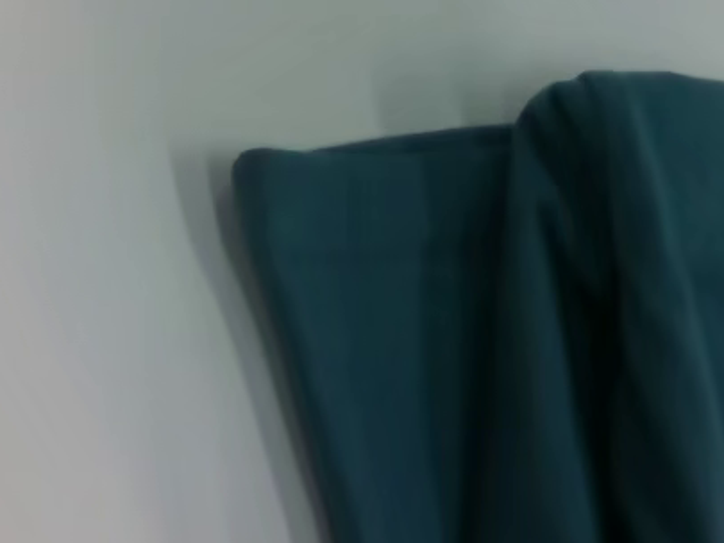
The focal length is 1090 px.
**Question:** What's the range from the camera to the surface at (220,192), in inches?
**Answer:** Around 8.6 inches

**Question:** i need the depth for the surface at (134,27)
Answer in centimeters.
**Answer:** Around 21.6 centimeters

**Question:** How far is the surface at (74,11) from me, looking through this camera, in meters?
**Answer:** Around 0.212 meters

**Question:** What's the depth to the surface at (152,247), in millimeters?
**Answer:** Around 207 millimeters

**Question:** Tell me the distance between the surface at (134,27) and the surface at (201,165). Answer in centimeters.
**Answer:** Around 3.1 centimeters

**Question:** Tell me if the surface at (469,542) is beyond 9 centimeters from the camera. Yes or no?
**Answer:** Yes

